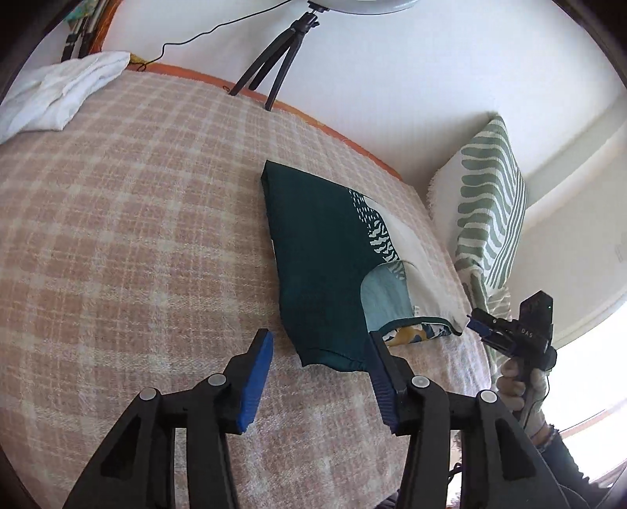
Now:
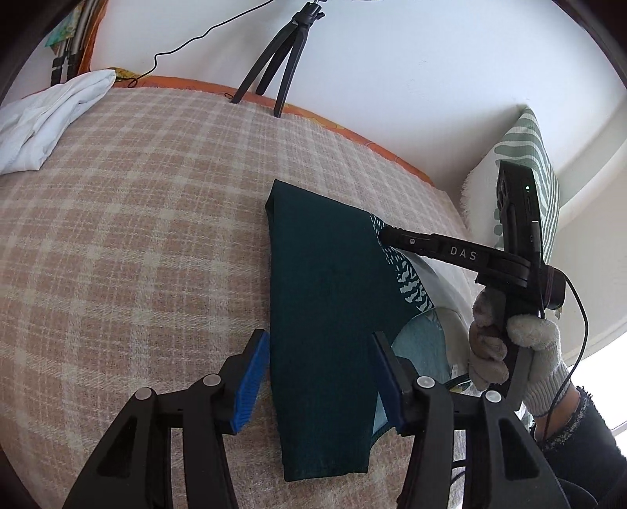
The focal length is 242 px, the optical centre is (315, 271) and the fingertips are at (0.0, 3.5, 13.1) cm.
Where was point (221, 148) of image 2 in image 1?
[224, 131]
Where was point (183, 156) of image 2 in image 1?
[195, 134]
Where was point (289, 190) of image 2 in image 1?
[280, 166]
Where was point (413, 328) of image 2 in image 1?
[379, 273]
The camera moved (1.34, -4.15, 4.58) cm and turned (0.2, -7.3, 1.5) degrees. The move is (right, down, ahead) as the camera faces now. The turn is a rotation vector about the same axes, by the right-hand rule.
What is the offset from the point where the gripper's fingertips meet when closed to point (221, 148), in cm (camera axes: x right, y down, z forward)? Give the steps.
Same point in image 1: (224, 131)
Lens distortion: too large to triangulate
Depth by eye ≈ 21.3 cm
Right of the camera ≈ -9.7 cm
Down from the camera ≈ -12.7 cm
From the fingertips = (right, down, depth) − fingertips = (-9.7, -12.7, 21.3) − (0.0, 3.5, 13.1) = (-9.7, -16.2, 8.2) cm
If I closed now, would that point be between the fingertips? no
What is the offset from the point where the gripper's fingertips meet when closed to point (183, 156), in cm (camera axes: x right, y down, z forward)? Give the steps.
Same point in image 1: (195, 134)
Lens distortion: too large to triangulate
Depth by eye ≈ 18.4 cm
Right of the camera ≈ -12.4 cm
Down from the camera ≈ -10.9 cm
From the fingertips = (right, down, depth) − fingertips = (-12.4, -10.9, 18.4) − (0.0, 3.5, 13.1) = (-12.4, -14.4, 5.3) cm
If I closed now, would that point be between the fingertips? no
